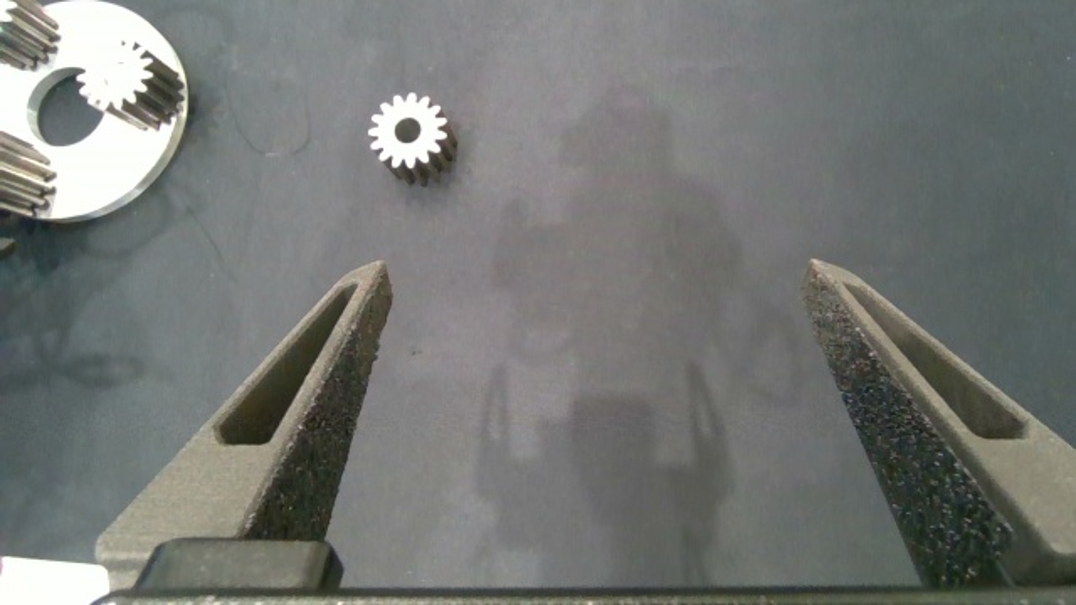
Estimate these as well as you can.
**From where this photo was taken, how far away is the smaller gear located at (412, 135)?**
0.298 m

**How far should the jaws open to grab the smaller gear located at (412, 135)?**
0.048 m

